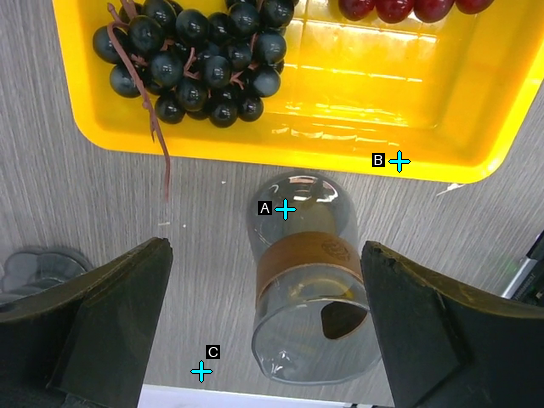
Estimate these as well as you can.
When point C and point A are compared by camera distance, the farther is point C.
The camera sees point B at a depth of 0.196 m.
